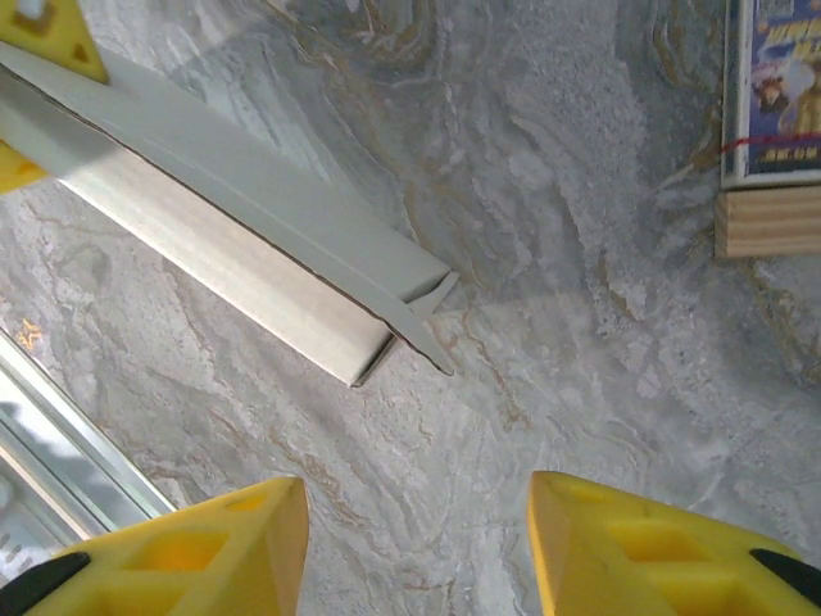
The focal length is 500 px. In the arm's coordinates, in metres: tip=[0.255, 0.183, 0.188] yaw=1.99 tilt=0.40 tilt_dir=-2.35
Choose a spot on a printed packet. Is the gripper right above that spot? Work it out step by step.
Printed packet: pixel (776, 84)
Where the gripper would land: (465, 351)
Offset right in the image ≈ 0.136 m
Offset up in the image ≈ 0.121 m
Image right, in the arm's axes = (cos(yaw), sin(yaw)) = (cos(1.99), sin(1.99)) = (-0.407, 0.913)
Image up, in the arm's axes = (-sin(yaw), cos(yaw)) = (-0.913, -0.407)
Move = offset right × image right + offset up × image up = 0.136 × (-0.407, 0.913) + 0.121 × (-0.913, -0.407) = (-0.166, 0.075) m
Target = tip + move = (0.255, 0.183) + (-0.166, 0.075) = (0.089, 0.258) m
Distance to move = √((-0.166)² + 0.075²) = 0.182 m
Lined up (within 0.02 m)? 0.182 ≥ 0.02, so no
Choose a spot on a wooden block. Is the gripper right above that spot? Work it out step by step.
Wooden block: pixel (769, 222)
Where the gripper would land: (465, 351)
Offset right in the image ≈ 0.137 m
Offset up in the image ≈ 0.063 m
Image right, in the arm's axes = (cos(yaw), sin(yaw)) = (cos(1.99), sin(1.99)) = (-0.407, 0.913)
Image up, in the arm's axes = (-sin(yaw), cos(yaw)) = (-0.913, -0.407)
Move = offset right × image right + offset up × image up = 0.137 × (-0.407, 0.913) + 0.063 × (-0.913, -0.407) = (-0.113, 0.099) m
Target = tip + move = (0.255, 0.183) + (-0.113, 0.099) = (0.142, 0.282) m
Distance to move = √((-0.113)² + 0.099²) = 0.150 m
Lined up (within 0.02 m)? 0.150 ≥ 0.02, so no
